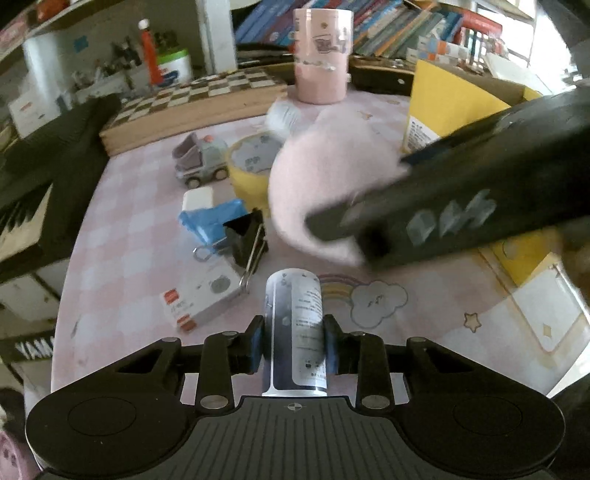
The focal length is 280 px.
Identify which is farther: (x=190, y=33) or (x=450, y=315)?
(x=190, y=33)

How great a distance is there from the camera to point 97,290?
7.48 inches

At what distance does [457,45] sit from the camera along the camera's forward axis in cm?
48.6

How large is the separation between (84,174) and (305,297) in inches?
13.58

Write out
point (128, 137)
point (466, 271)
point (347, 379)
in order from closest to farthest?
point (347, 379) → point (466, 271) → point (128, 137)

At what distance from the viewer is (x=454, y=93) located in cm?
19.0

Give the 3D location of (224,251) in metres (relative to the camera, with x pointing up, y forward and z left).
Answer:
(0.002, 0.191, 0.051)

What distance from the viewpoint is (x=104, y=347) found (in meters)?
0.159

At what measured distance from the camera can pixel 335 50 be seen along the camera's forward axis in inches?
12.80

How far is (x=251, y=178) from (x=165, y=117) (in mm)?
231

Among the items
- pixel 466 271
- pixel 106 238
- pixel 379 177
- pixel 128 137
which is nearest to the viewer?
pixel 379 177

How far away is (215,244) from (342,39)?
1.179 ft

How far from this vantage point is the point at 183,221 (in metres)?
0.191

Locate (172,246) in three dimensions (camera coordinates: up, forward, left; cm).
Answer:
(0.7, 21.7, 10.5)

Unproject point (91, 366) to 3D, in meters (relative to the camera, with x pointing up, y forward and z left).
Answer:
(-0.082, 0.148, 0.150)

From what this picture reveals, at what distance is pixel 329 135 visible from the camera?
12.6cm

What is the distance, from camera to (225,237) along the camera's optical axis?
18.8 cm

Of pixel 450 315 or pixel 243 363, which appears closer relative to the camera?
pixel 243 363

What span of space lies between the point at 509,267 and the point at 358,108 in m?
0.324

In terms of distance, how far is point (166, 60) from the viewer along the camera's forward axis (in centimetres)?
40.5

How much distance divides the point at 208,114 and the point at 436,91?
11.61 inches

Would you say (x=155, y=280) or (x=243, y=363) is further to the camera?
(x=155, y=280)

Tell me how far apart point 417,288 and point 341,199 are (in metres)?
0.105
